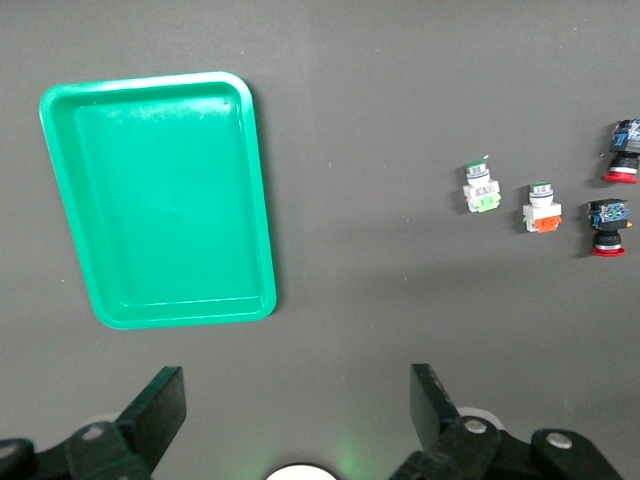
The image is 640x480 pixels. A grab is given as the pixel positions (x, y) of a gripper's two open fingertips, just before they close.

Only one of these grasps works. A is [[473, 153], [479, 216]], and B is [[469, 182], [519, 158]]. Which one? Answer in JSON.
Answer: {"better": "A", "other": "finger_hits_object"}

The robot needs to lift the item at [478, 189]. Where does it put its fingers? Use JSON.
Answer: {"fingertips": [[456, 191], [498, 179]]}

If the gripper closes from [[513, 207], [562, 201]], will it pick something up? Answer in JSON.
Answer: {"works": true}

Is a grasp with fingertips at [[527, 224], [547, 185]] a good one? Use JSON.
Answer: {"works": false, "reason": "finger_hits_object"}

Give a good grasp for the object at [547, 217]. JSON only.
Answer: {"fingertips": [[516, 208], [558, 202]]}

